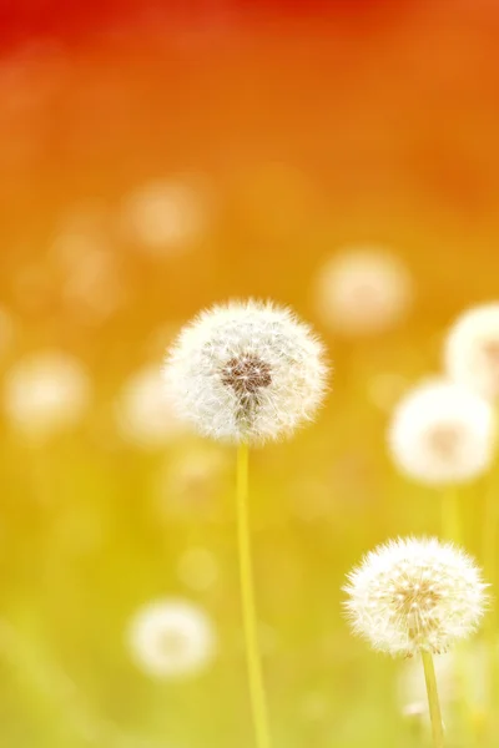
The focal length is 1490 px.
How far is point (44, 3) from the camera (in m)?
0.672
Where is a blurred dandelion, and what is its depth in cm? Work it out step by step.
Pixel: (416, 596)
Opposite edges: (347, 604), (484, 590)
Size in pixels = √((484 - 347)² + (604 - 590)²) = 138 px
Physical size ≈ 3.9 cm
Depth = focal length · physical size / size in pixels = 1490 · 3.9 / 138 = 42.1 cm
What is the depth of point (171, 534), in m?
0.674
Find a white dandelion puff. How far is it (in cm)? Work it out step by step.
Pixel: (246, 372)
Opposite edges: (166, 373), (326, 372)
Size in pixels = √((326 - 166)² + (373 - 372)²) = 160 px
Physical size ≈ 4.9 cm
Depth = focal length · physical size / size in pixels = 1490 · 4.9 / 160 = 45.6 cm
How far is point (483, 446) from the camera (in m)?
0.525
